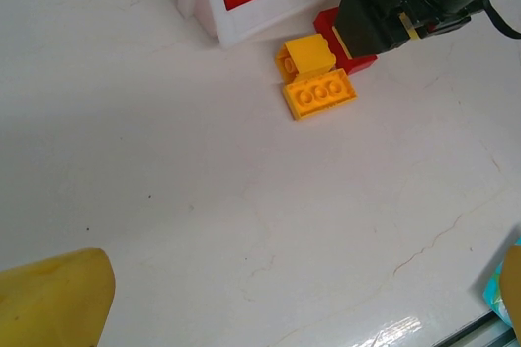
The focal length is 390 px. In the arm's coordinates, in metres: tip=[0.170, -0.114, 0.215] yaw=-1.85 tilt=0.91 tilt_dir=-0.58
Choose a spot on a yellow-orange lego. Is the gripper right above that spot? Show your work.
Yellow-orange lego: pixel (312, 96)
Spot straight below the gripper: (201, 281)
Error right in the image ≈ 0.081 m
Error up in the image ≈ 0.150 m
Image right, in the arm's axes = (cos(yaw), sin(yaw)) = (cos(-1.85), sin(-1.85)) = (-0.276, -0.961)
Image up, in the arm's axes = (-sin(yaw), cos(yaw)) = (0.961, -0.276)
Move = error right × image right + error up × image up = 0.081 × (-0.276, -0.961) + 0.150 × (0.961, -0.276) = (0.122, -0.119) m
Target = tip + move = (0.170, -0.114) + (0.122, -0.119) = (0.292, -0.233) m
Length of the move = √(0.122² + (-0.119)²) = 0.170 m
Lined up (within 0.02 m)? 0.170 ≥ 0.02, so no
